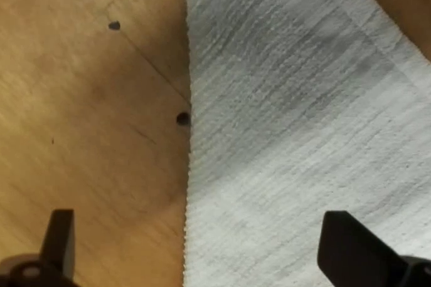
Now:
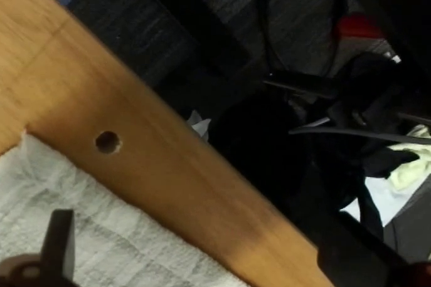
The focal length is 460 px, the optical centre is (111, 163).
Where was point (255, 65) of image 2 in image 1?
out of view
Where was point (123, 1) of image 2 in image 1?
out of view
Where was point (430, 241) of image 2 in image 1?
out of view
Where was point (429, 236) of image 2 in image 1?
out of view
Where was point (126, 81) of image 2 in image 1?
out of view
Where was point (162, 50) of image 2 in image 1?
out of view
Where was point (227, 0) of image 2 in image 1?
out of view
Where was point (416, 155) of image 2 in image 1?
out of view
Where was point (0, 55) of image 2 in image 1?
out of view
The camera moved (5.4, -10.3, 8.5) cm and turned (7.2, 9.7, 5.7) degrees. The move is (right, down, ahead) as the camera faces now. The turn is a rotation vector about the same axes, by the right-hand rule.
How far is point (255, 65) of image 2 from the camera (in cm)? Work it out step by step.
Same point in image 1: out of view, so can't triangulate
Depth by eye ≈ 102.6 cm
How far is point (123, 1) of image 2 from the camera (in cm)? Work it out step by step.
Same point in image 1: out of view, so can't triangulate
Depth by eye ≈ 94.9 cm
